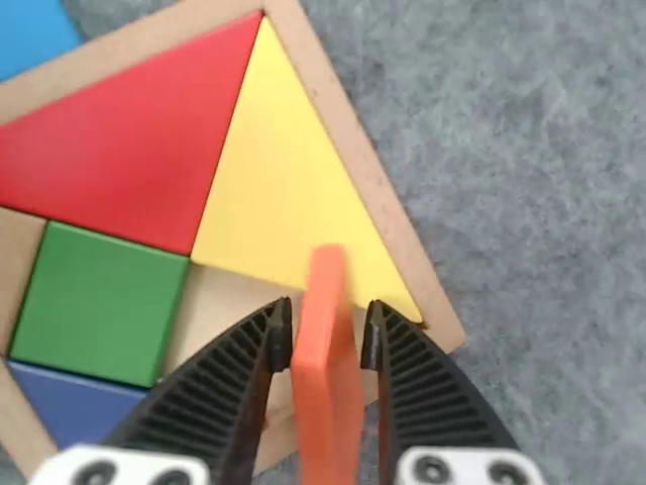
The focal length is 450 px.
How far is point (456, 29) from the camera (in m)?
0.144
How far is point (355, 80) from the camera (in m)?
0.138
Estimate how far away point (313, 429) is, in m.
0.105
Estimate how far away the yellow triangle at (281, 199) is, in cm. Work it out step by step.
True size ≈ 4.6 cm
Edges: (193, 245), (344, 167)
Apparent size = √((344 − 193)² + (245 − 167)²) = 170 px
Depth = focal length × true size ÷ apparent size = 450 × 4.6 ÷ 170 = 12.2 cm
